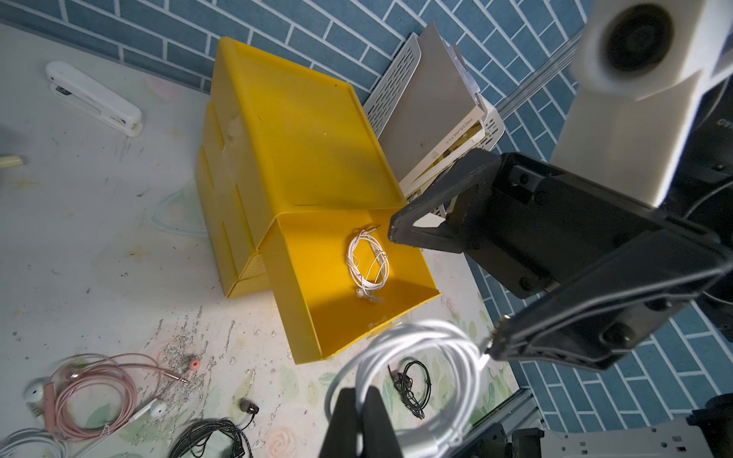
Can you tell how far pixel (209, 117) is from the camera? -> 31.3 centimeters
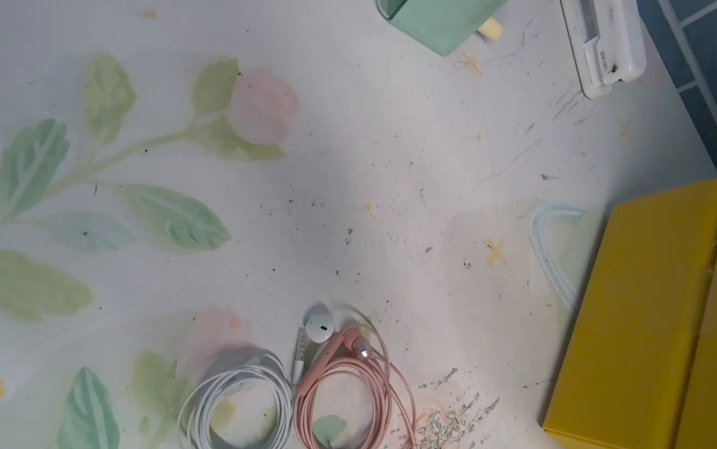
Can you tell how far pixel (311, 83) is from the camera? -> 23.7 centimeters
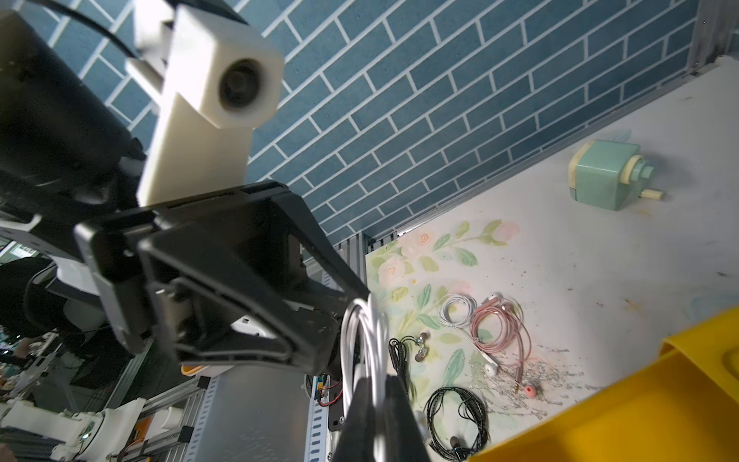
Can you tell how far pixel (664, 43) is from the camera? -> 45.2 centimeters
